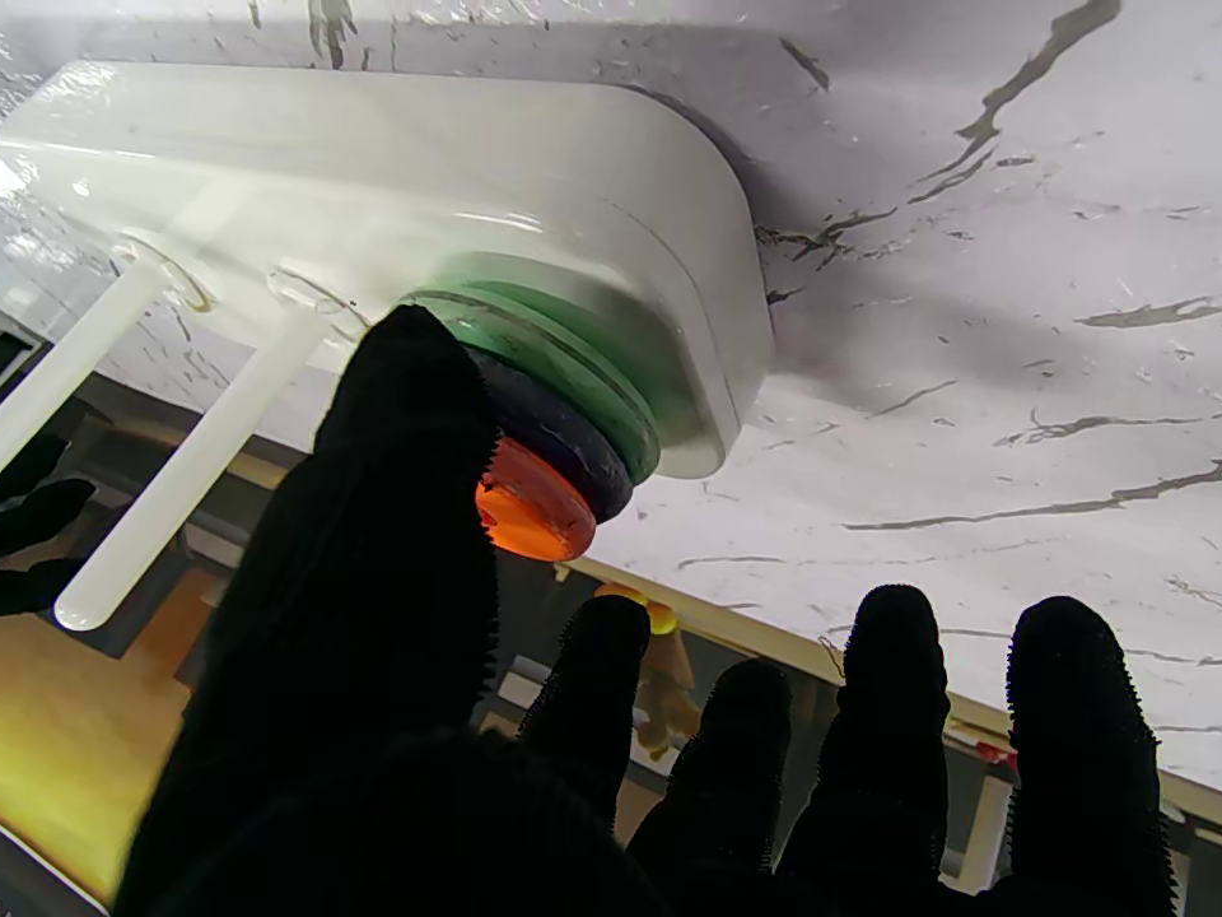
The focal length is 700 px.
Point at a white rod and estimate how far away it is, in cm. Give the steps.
Location: (130, 549)
Edge pixels: (68, 627), (313, 314)
Apparent size = sqrt((313 - 68)^2 + (627 - 314)^2) = 397 px
Real size: about 8.4 cm
Depth = focal length * real size / apparent size = 700 * 8.4 / 397 = 14.8 cm
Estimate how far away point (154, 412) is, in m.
0.940
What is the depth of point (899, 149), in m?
0.107
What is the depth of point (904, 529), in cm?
22.2
